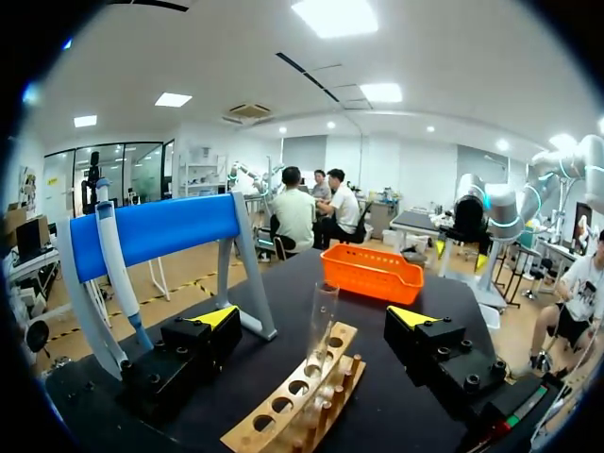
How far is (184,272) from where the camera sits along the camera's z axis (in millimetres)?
2062

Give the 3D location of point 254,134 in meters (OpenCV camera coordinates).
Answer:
(-1.689, -3.030, 5.248)

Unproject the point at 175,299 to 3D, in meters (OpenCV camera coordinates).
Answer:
(-1.284, 0.599, 1.506)

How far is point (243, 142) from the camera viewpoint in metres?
5.011

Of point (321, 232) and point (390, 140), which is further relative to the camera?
point (390, 140)

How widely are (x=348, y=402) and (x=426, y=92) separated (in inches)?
135.07

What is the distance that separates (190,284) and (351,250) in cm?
189.6

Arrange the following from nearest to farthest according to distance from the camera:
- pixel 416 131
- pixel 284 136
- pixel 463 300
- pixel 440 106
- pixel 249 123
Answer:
1. pixel 463 300
2. pixel 440 106
3. pixel 416 131
4. pixel 249 123
5. pixel 284 136

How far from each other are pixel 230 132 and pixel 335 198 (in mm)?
4031

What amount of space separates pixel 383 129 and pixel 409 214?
3.107 m

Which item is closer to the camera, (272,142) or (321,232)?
(321,232)

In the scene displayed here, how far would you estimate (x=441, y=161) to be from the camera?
409.7 centimetres

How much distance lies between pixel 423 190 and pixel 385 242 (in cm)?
214.6

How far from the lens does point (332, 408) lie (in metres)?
0.187

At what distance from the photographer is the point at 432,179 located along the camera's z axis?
431.7cm

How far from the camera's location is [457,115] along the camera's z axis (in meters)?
2.405

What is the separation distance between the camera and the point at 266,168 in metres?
5.984

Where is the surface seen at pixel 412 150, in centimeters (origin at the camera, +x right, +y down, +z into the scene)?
(263.4, -222.3, 437.4)

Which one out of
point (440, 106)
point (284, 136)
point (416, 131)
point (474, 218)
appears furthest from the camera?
point (284, 136)

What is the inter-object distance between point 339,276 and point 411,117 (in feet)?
12.833

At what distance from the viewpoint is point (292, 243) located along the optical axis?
1.743 m

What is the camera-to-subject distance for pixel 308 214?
1.798m

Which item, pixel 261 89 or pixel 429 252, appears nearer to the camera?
pixel 261 89
